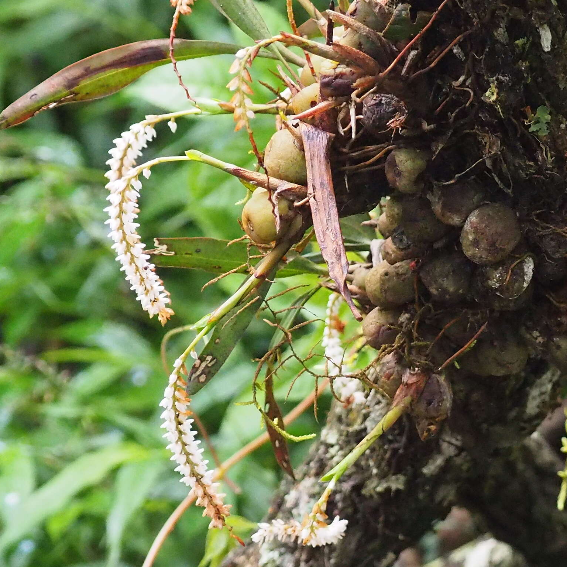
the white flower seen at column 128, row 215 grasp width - 0.012 m
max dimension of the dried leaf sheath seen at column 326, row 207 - 0.079 m
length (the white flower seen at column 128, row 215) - 0.075 m
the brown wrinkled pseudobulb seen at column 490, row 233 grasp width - 0.027 m
